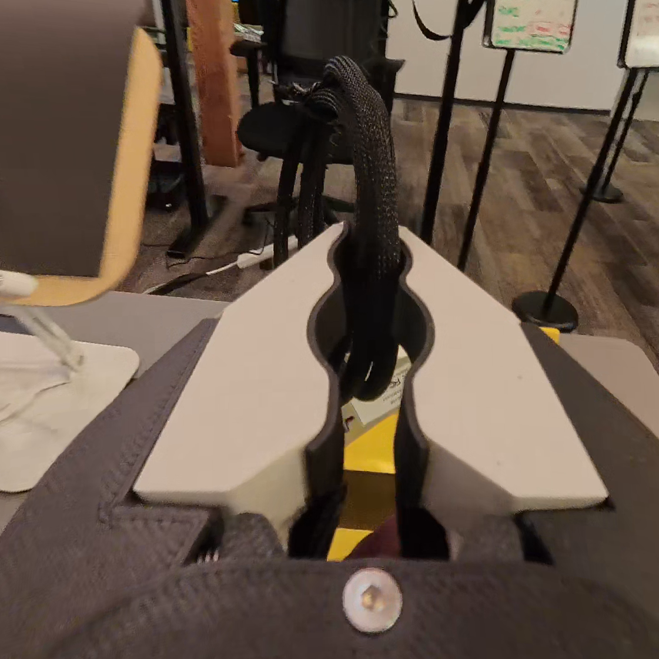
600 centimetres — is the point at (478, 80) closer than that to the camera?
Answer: yes
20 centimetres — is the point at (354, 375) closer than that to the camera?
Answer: yes
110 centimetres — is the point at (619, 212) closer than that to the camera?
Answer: no
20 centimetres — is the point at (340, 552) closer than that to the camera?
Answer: no
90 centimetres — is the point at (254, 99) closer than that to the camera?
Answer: no
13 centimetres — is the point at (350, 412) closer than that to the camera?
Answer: no
